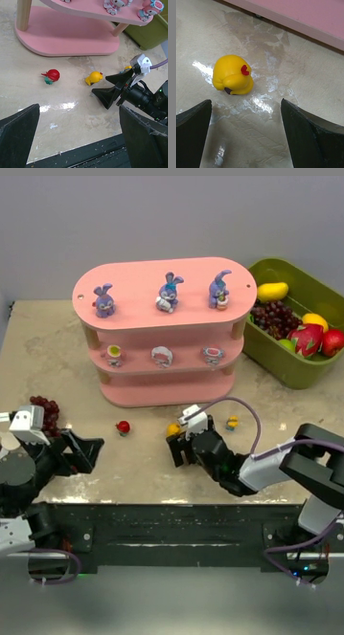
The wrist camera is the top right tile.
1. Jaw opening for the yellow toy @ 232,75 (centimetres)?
Best guess: 3.3cm.
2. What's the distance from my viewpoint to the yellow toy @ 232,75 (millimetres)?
Maybe 113mm.
